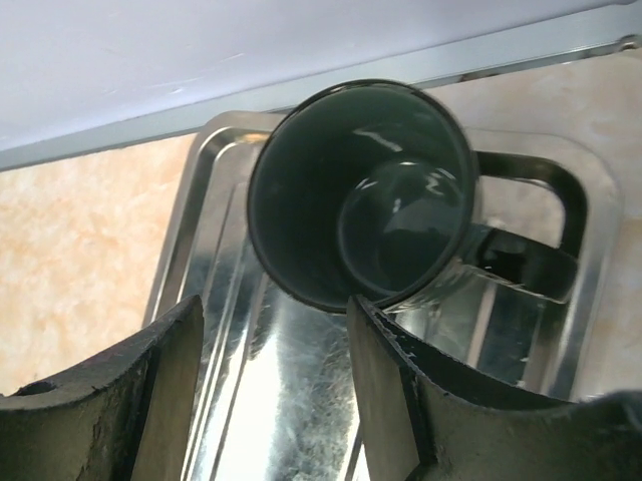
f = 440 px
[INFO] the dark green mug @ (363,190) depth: 8.7in.
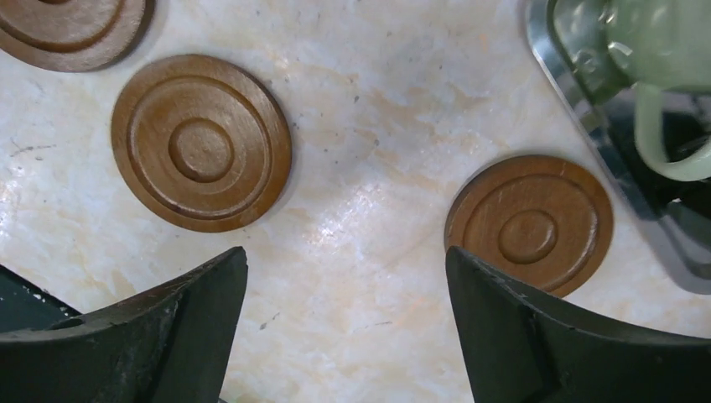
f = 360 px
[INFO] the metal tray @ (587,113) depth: 8.6in.
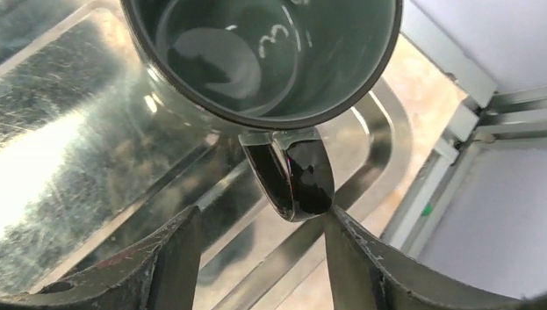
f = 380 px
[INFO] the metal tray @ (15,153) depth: 6.8in.
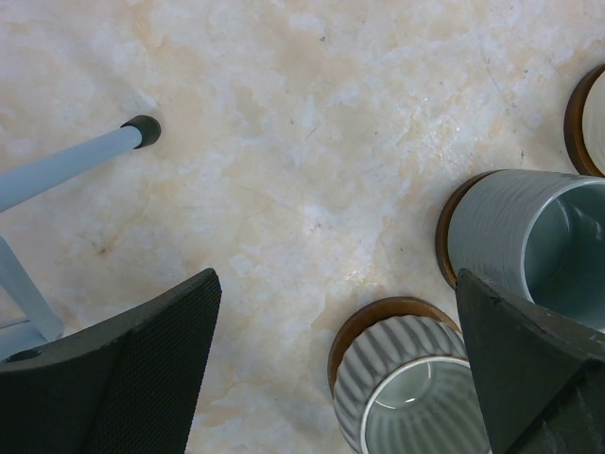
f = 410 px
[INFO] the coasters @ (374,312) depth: 11.7in.
